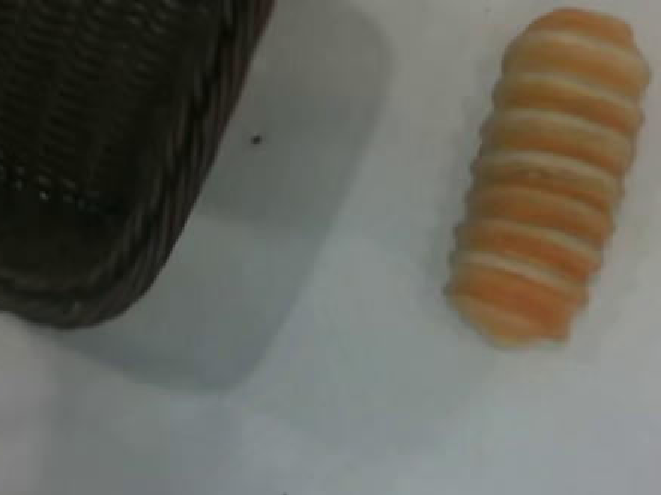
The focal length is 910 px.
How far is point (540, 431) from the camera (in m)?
0.39
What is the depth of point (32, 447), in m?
0.44
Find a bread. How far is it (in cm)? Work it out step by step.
Position in the image: (548, 175)
Edge pixels: (476, 157), (621, 199)
Apparent size = √((621 − 476)² + (199 − 157)²) = 151 px
Real size ≈ 6.3 cm
Distance from the camera = focal length × real size / apparent size = 910 × 6.3 / 151 = 38.0 cm
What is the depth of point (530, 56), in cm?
39.3
